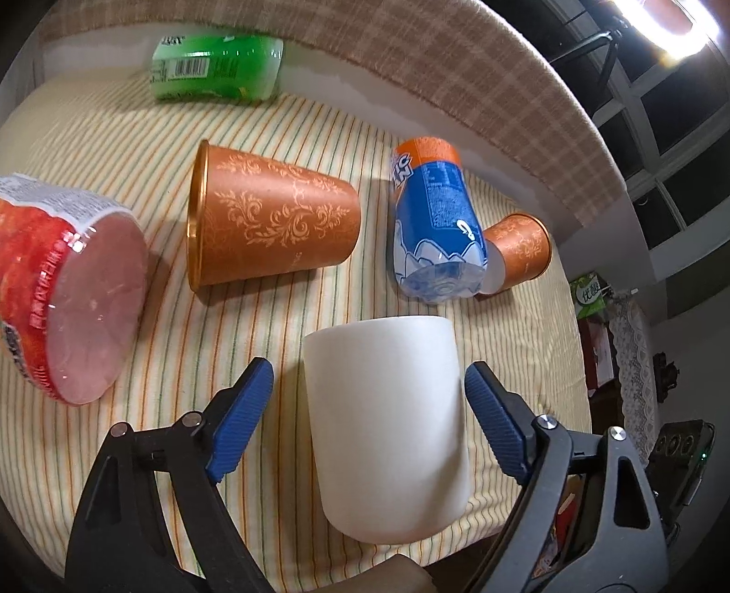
Determine the additional camera distance of the spot at pixel [386, 109] over the spot at pixel [262, 72]. Answer in a sentence. Answer: Taking the spot at pixel [262, 72] as the reference, the spot at pixel [386, 109] is farther away by 0.095 m.
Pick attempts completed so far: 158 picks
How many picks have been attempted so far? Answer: 158 picks have been attempted so far.
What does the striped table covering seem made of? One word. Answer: Fabric
The spot at pixel [468, 317] closer than 0.1 m to the lens? Reply YES or NO. Answer: NO
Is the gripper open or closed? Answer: It is open
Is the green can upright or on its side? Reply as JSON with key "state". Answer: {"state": "on its side"}
Compare the checked backrest seen at [456, 82] with the spot at pixel [146, 391]: which one is closer to the camera? Answer in a sentence. Answer: Between the checked backrest seen at [456, 82] and the spot at pixel [146, 391], the lens is nearest to the spot at pixel [146, 391].
